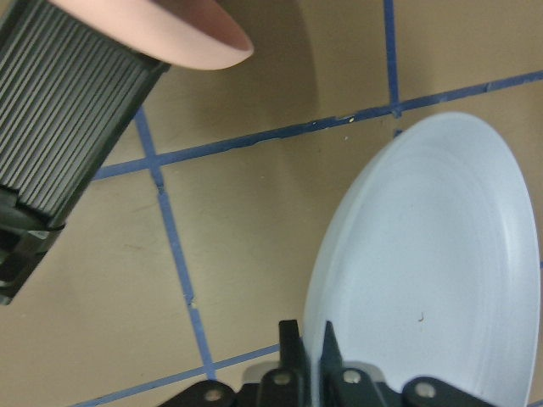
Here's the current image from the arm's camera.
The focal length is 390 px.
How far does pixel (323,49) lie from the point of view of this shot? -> 36.0 centimeters.
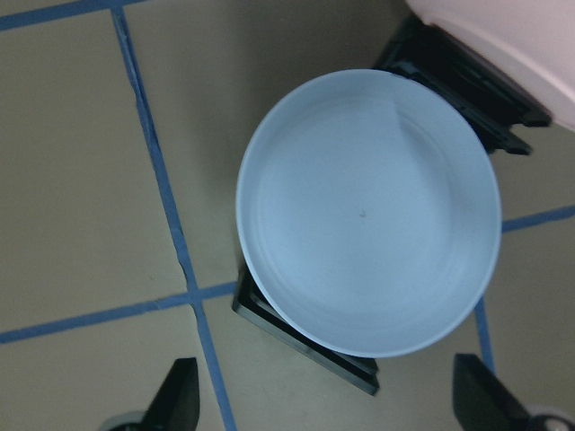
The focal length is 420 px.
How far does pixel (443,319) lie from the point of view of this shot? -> 30.5 centimeters.
